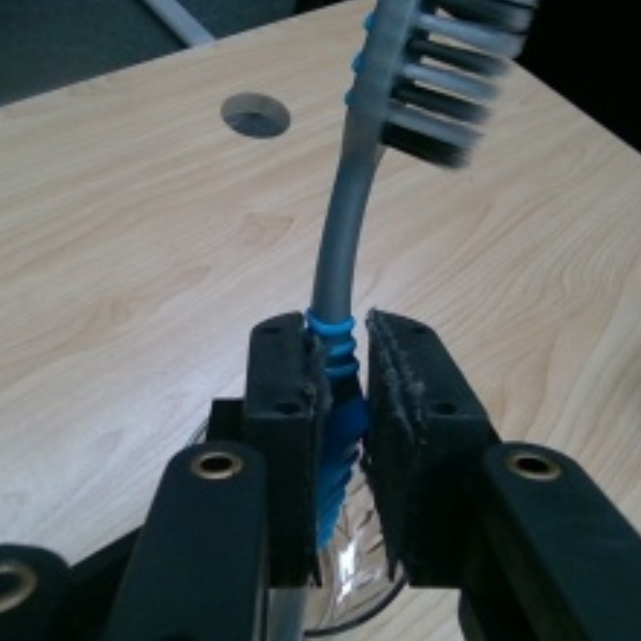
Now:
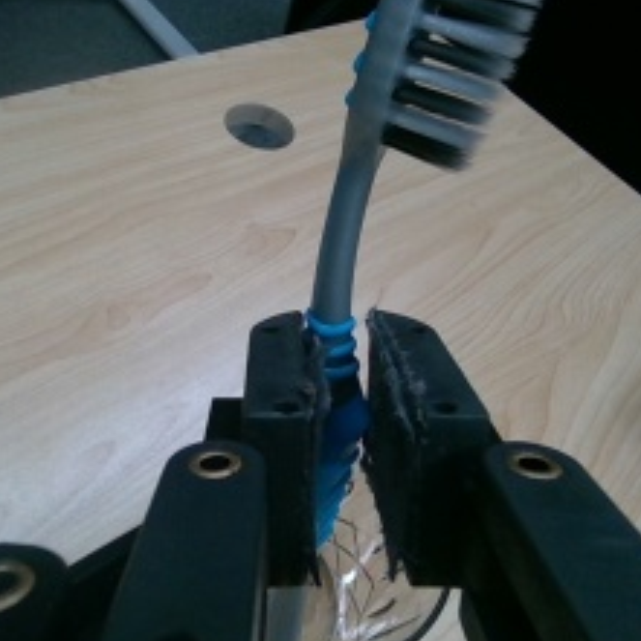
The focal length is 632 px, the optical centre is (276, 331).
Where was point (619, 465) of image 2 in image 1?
[617, 434]
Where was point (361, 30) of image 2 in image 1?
[358, 8]
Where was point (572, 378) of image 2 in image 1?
[571, 350]
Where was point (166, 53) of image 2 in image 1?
[177, 36]
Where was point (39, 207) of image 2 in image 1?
[44, 210]
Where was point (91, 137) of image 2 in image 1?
[91, 138]
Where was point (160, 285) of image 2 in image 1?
[161, 279]
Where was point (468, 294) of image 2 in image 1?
[465, 271]
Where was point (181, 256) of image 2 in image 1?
[180, 250]
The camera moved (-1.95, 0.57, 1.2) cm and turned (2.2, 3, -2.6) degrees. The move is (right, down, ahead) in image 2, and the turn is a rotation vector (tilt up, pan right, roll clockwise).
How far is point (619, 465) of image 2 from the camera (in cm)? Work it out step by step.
Same point in image 1: (617, 434)
Lens distortion: small
Corrected for the turn = (617, 434) rotated by (-2.2, -3, 2.6) degrees = (572, 470)
Shift in x = 572 - 619 = -47 px
Pixels from centre = 572 - 276 = 296 px
Depth = (focal length * move right - pixels from centre * move ahead) / shift = (632 * (-1.95) - 296 * 1.2) / (-47) = (-1232.4 - 355.2) / (-47) = -1587.6 / (-47) = 33.8 cm
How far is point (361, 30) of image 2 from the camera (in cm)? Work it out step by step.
Same point in image 1: (358, 8)
Lens distortion: small
Corrected for the turn = (358, 8) rotated by (-2.2, -3, 2.6) degrees = (337, 43)
Shift in x = 337 - 361 = -24 px
Pixels from centre = 337 - 276 = 61 px
Depth = (focal length * move right - pixels from centre * move ahead) / shift = (632 * (-1.95) - 61 * 1.2) / (-24) = (-1232.4 - 73.2) / (-24) = -1305.6 / (-24) = 54.4 cm
